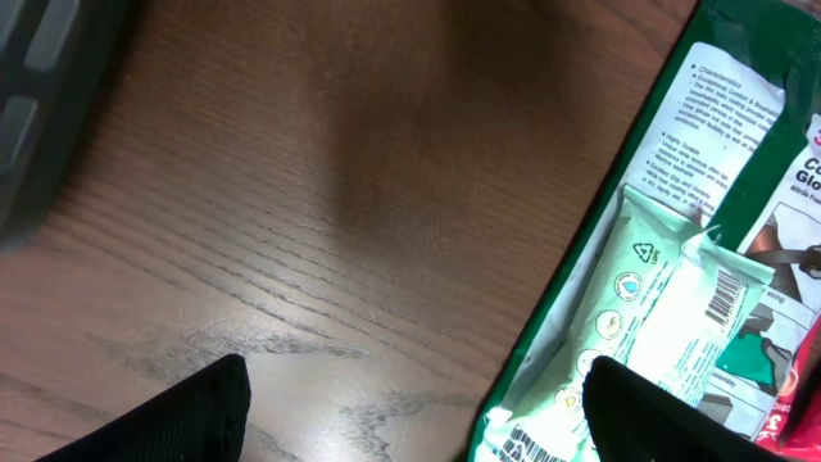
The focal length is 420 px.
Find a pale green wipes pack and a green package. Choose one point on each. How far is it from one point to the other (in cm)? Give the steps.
Pale green wipes pack: pixel (674, 288), depth ≈ 18.4 cm
Green package: pixel (720, 153), depth ≈ 19.7 cm
Offset in the image plane ≈ 7.0 cm
Depth offset = 19.7 − 18.4 = 1.3 cm
Straight-line distance = √(offset in the image plane² + depth offset²) = √(7.0² + 1.3²) = 7.1 cm
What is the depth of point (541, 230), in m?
0.207
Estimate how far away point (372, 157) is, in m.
0.194
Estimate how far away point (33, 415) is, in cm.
19.1
